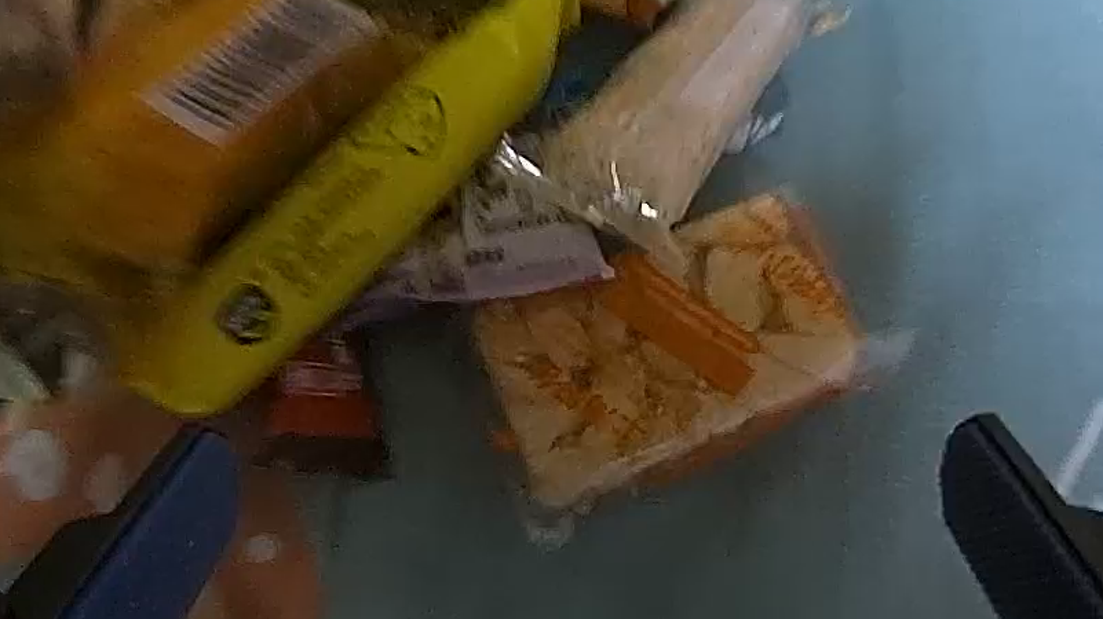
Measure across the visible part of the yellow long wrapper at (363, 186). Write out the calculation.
Actual size ≈ 2.5 cm
Edge pixels: (327, 149), (411, 235)
Size in the image = √((411 − 327)² + (235 − 149)²) = 120 px
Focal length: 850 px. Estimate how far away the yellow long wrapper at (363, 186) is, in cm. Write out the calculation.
Distance = focal length × actual size ÷ size in the image = 850 × 2.5 ÷ 120 = 17.7 cm
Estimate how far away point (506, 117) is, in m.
0.184
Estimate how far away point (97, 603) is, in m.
0.068
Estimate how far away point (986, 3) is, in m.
0.246
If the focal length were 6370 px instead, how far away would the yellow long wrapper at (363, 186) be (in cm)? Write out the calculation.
Distance = focal length × actual size ÷ size in the image = 6370 × 2.5 ÷ 120 = 132.7 cm
